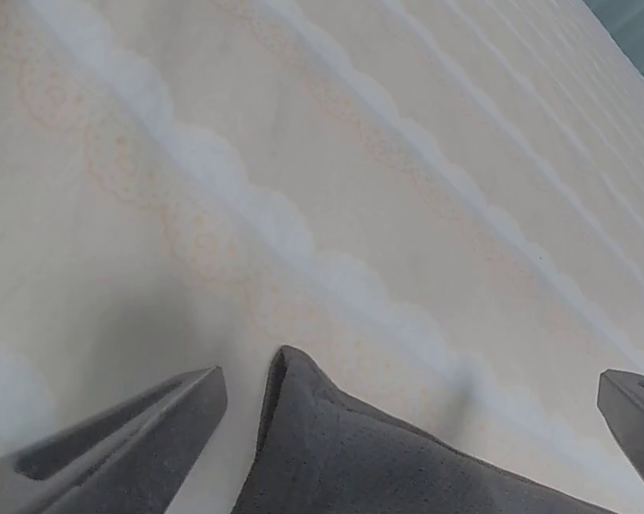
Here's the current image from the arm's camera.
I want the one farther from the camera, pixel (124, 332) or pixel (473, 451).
pixel (473, 451)
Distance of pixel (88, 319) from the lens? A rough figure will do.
approximately 89 millimeters
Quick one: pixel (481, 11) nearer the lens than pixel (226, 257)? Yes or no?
no
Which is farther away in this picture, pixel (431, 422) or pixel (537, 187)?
pixel (537, 187)
